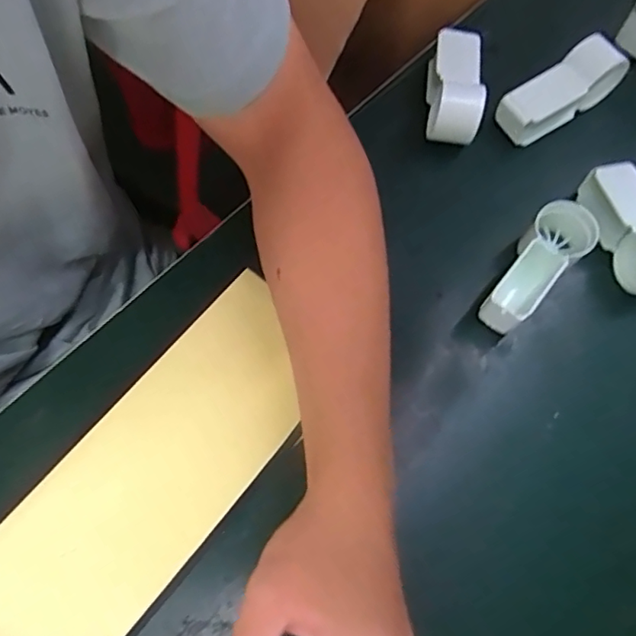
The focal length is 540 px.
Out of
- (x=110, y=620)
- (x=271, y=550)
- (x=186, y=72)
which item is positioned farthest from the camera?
(x=110, y=620)

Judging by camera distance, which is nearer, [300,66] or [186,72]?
[186,72]

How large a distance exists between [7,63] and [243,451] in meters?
0.262

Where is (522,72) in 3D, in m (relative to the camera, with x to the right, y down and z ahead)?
(0.161, -0.194, 0.479)

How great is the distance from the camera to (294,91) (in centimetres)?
32.2

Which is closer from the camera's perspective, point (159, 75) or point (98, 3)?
point (98, 3)

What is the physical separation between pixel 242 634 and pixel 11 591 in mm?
185

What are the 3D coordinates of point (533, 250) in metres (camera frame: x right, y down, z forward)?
(0.139, -0.042, 0.377)

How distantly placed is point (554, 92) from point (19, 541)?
48.6 cm

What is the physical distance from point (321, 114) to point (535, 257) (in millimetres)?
166

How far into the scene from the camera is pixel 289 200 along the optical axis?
320 millimetres

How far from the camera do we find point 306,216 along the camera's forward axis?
316mm

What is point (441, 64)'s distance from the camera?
1.396 ft

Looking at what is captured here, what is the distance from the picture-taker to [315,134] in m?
0.324

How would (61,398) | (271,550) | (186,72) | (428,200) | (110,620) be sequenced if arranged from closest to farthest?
(271,550)
(186,72)
(110,620)
(61,398)
(428,200)

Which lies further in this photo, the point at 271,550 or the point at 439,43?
the point at 439,43

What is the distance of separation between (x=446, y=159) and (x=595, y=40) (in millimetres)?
129

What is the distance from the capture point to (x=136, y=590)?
34.2 cm

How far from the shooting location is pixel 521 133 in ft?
1.407

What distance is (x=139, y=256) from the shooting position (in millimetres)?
498

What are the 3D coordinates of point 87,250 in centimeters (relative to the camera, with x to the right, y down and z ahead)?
(-16.8, -4.7, 38.8)

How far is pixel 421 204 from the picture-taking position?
41.8cm

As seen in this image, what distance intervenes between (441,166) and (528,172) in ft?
0.215
